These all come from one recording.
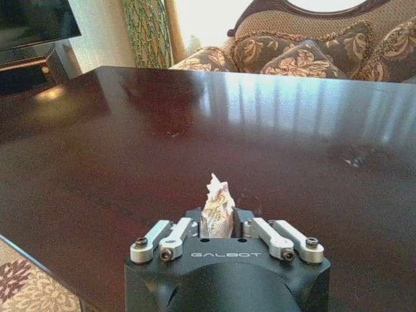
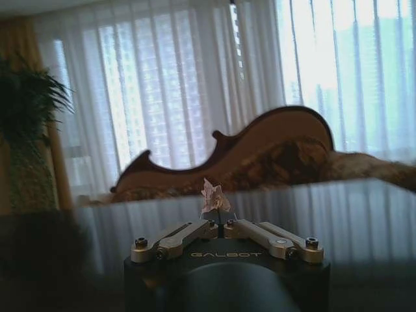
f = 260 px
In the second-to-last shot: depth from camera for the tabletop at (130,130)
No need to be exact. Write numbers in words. Three hundred seventy-six millimetres.
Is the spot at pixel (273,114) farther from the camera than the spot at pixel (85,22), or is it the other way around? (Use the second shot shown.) The spot at pixel (85,22).
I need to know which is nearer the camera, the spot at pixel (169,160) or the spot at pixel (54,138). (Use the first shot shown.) The spot at pixel (169,160).
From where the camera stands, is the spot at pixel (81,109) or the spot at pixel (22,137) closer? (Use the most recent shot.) The spot at pixel (22,137).
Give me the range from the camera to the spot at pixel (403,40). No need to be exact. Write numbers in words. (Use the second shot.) Two thousand one hundred eighty-seven millimetres.
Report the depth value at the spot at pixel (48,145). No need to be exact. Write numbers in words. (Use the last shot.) Two thousand one hundred seventy-nine millimetres.
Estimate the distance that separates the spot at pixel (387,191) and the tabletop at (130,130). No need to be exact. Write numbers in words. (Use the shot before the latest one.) Three hundred twenty millimetres.
